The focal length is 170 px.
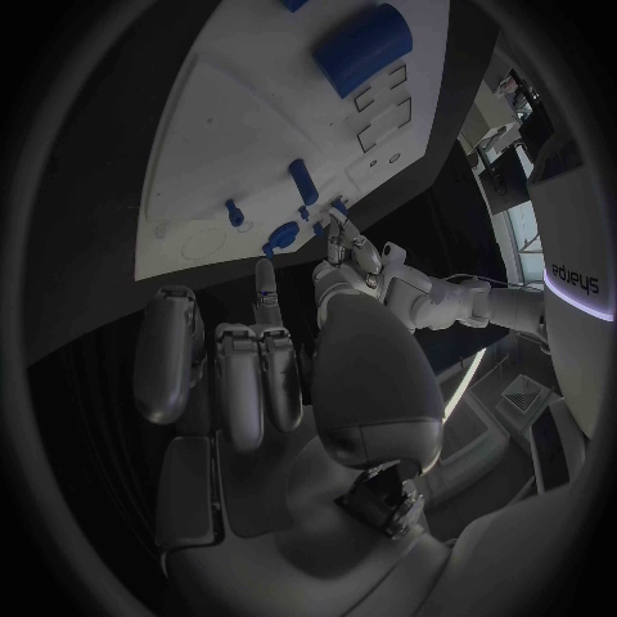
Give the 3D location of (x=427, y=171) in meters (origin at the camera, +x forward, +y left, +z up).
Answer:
(0.367, -0.360, 0.318)

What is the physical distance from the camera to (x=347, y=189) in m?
0.280

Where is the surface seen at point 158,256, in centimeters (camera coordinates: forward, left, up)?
(16.2, 17.6, 5.0)

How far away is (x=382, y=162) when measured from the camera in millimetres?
228

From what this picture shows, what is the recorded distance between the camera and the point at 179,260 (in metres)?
0.199

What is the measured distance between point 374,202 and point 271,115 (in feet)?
1.430

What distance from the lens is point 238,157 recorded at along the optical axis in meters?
0.110

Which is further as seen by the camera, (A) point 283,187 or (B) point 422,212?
(B) point 422,212

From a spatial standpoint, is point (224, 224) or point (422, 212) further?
point (422, 212)

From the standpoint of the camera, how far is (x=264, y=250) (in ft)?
1.084

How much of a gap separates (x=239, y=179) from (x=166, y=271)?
162 mm

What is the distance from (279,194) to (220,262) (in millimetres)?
170

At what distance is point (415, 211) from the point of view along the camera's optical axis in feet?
3.451

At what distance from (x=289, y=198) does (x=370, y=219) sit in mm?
477

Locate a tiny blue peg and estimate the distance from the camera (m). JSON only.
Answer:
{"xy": [235, 212], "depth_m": 0.142}

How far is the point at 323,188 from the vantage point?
240 mm

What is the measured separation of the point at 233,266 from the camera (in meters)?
0.344

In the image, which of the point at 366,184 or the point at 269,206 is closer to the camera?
the point at 269,206
